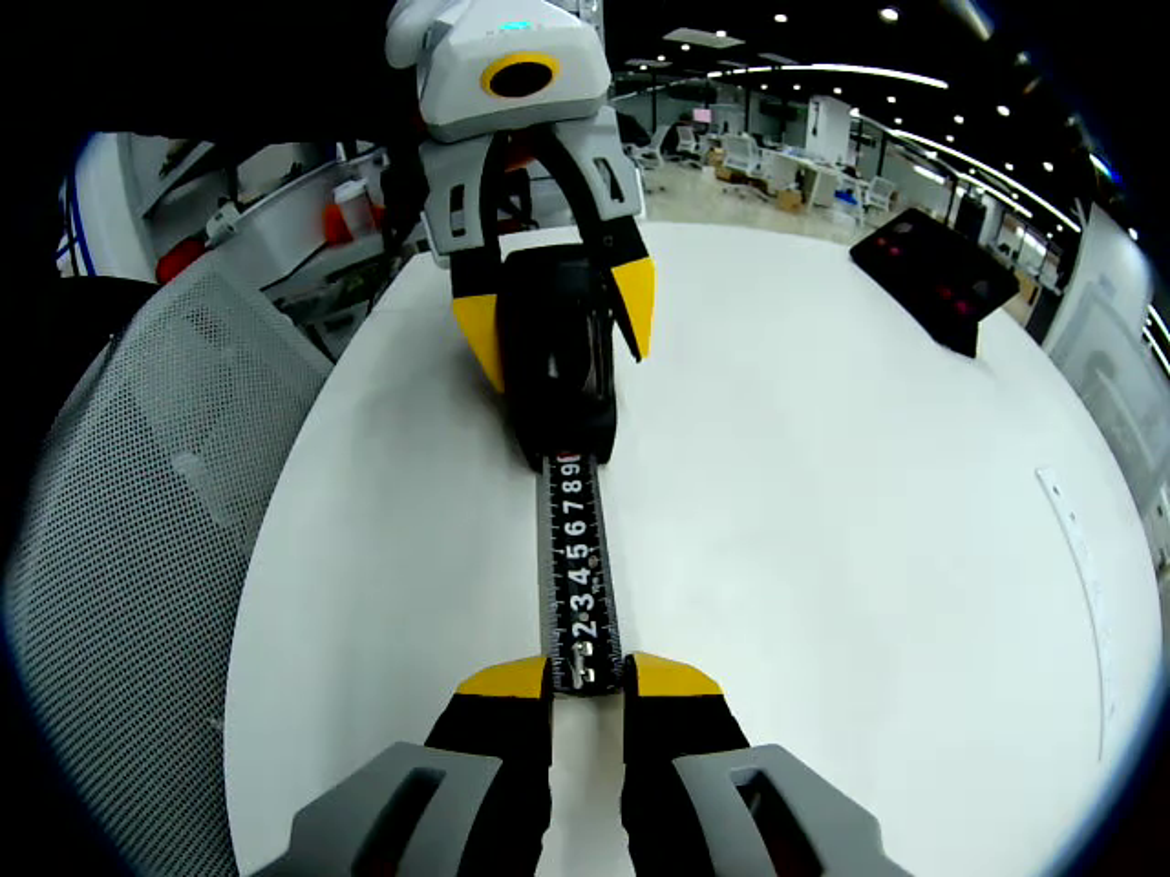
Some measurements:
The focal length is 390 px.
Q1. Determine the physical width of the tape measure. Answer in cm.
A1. 2.4

